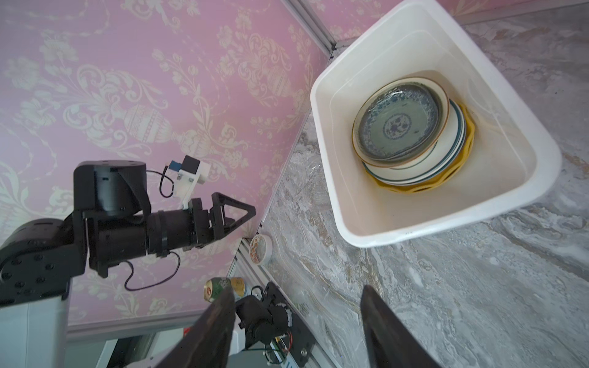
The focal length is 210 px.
**Question:** Which side border of the image, right or left, has less space between it and the teal plate at pixel (x=398, y=124)? Format: JSON
**Answer:** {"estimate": "right"}

**Question:** Is the horizontal gap from the yellow plate at pixel (x=468, y=136) to the right edge bigger than half the image width? Format: JSON
**Answer:** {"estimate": "no"}

